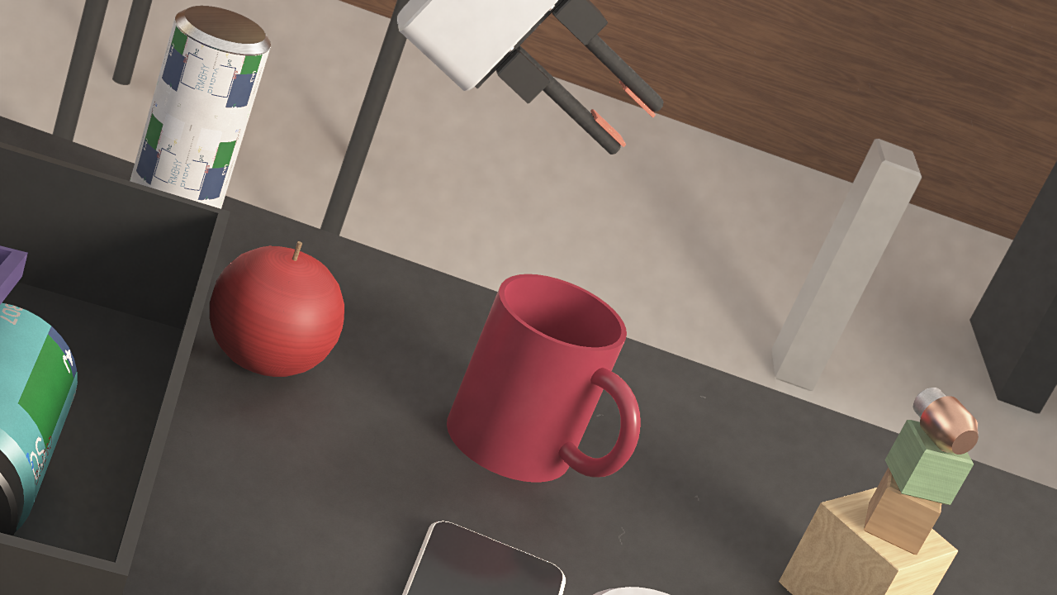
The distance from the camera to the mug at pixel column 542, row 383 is 88cm.
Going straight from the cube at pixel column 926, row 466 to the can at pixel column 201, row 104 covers 42cm.
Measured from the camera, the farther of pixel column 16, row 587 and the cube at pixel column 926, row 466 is the cube at pixel column 926, row 466.
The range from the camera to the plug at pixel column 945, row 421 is 84cm.
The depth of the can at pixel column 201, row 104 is 93cm.
